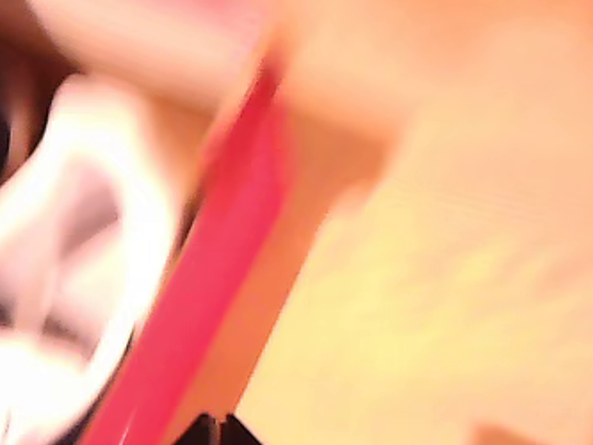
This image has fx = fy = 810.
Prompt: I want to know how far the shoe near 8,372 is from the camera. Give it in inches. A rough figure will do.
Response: Maybe 8 in.

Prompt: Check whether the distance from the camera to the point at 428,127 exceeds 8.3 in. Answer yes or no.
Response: Yes

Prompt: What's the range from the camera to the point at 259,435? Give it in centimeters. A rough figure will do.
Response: Roughly 30 cm.

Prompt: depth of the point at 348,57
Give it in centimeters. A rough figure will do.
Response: Around 38 cm.

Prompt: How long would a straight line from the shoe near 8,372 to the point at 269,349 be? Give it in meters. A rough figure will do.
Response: About 0.13 m, straight-line.

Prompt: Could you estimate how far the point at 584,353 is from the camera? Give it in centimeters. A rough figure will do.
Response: Roughly 31 cm.

